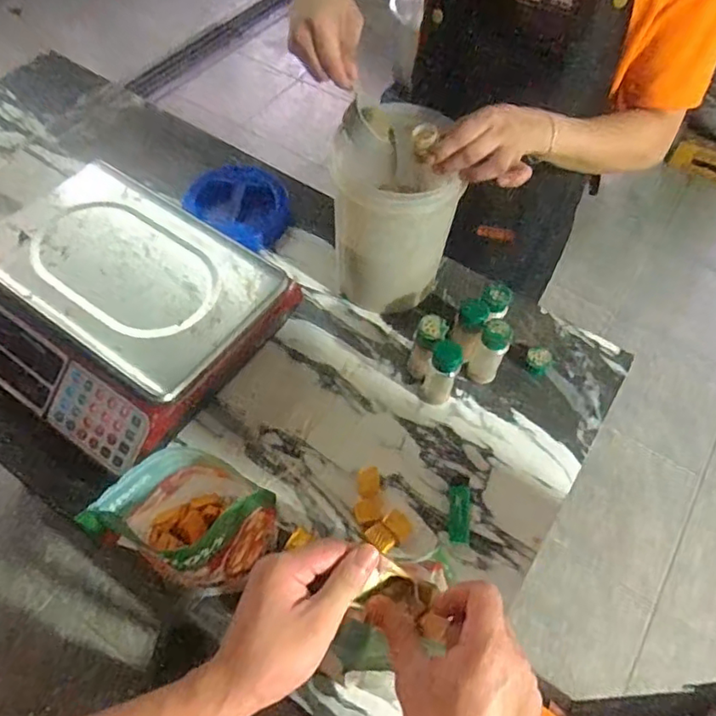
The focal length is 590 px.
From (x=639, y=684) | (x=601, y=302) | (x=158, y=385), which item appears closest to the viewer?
(x=158, y=385)

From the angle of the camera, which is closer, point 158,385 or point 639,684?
point 158,385

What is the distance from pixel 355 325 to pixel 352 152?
24.4 centimetres

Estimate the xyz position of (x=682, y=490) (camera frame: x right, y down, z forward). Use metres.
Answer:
(0.936, 0.381, 1.699)

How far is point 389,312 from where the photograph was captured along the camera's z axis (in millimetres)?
839

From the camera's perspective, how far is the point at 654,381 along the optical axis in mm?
1952

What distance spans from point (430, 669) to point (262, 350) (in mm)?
496

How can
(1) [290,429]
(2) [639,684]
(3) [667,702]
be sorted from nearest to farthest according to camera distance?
1. (1) [290,429]
2. (3) [667,702]
3. (2) [639,684]

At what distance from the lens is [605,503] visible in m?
1.639

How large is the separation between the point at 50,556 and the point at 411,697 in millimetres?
1418

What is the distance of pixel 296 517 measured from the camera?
0.682 metres

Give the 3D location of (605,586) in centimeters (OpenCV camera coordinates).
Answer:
(62.6, 57.9, 149.3)

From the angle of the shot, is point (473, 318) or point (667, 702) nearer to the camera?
point (473, 318)

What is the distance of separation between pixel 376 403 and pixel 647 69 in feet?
1.819

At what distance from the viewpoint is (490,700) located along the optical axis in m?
0.347

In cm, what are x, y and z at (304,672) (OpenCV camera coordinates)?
(-3.5, 20.2, 37.9)

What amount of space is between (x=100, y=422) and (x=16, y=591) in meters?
1.071

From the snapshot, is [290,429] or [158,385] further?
[290,429]

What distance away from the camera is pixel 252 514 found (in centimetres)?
53.4

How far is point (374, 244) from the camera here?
744mm

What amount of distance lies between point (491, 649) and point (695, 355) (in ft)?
6.746

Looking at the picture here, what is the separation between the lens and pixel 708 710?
821mm

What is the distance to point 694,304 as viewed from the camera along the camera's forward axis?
227.8 centimetres
